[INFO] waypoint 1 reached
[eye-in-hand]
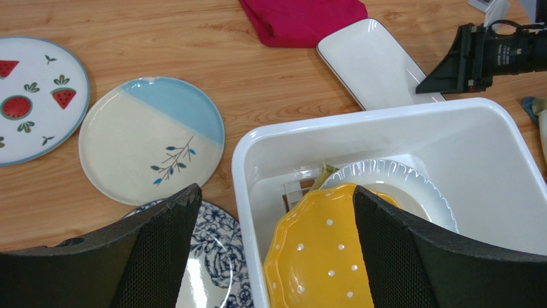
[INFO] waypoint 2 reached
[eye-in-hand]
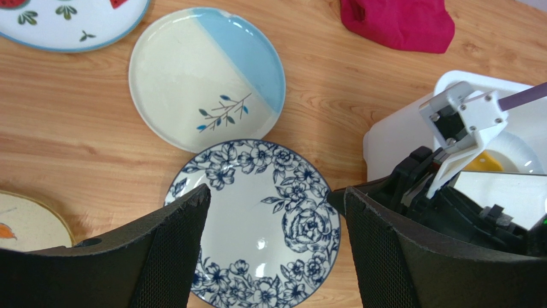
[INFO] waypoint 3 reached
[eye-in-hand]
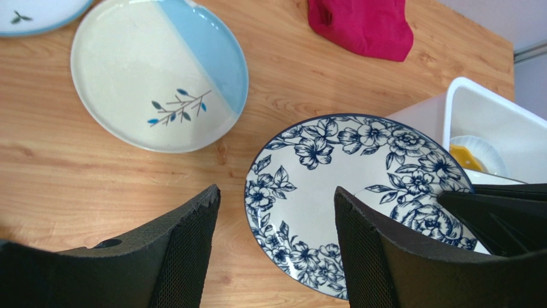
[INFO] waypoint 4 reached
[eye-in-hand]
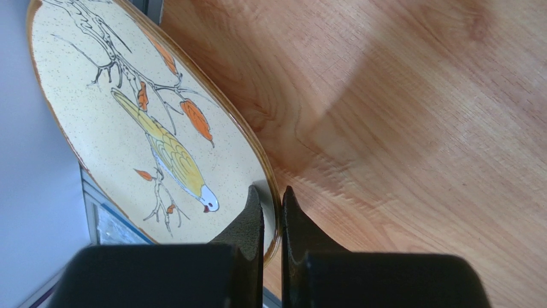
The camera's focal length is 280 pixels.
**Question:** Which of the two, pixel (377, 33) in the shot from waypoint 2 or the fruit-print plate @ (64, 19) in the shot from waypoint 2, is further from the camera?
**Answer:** pixel (377, 33) in the shot from waypoint 2

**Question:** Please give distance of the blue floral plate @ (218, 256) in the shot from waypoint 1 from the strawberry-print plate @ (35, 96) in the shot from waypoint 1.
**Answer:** That's roughly 14.4 in.

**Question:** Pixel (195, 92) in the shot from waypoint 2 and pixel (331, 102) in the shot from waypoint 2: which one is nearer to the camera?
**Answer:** Pretty sure it's pixel (195, 92) in the shot from waypoint 2.

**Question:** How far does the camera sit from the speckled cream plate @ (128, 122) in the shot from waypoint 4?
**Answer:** 6.9 in from the camera.

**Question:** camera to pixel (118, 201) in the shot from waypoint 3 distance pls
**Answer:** 12.8 in.

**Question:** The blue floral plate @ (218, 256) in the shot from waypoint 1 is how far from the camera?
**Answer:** Somewhere near 15.0 in.

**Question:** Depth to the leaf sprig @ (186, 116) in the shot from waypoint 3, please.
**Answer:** About 14.2 in.

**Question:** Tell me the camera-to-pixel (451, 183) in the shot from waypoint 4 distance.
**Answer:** I'd estimate 4.7 in.

